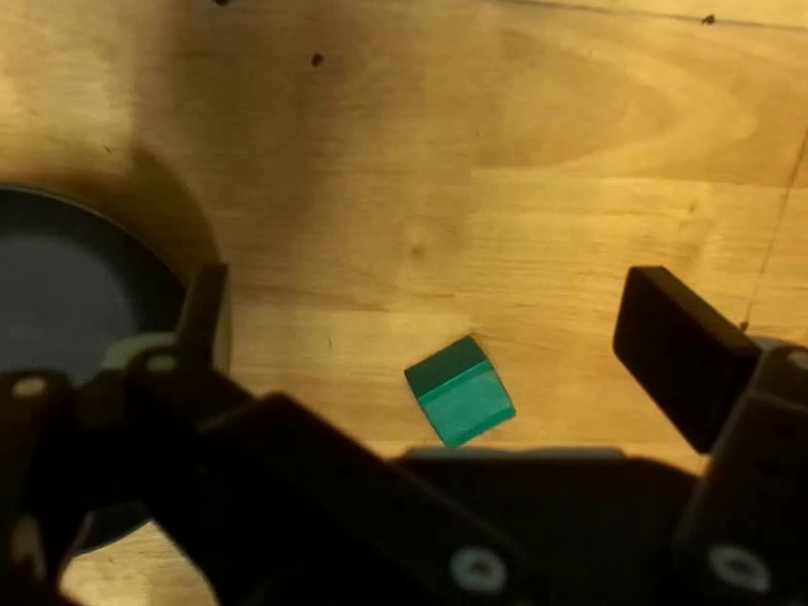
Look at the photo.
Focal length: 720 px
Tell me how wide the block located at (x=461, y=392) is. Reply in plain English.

Maybe 4.2 centimetres.

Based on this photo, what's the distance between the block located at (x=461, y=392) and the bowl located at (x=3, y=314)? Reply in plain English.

About 22.2 centimetres, straight-line.

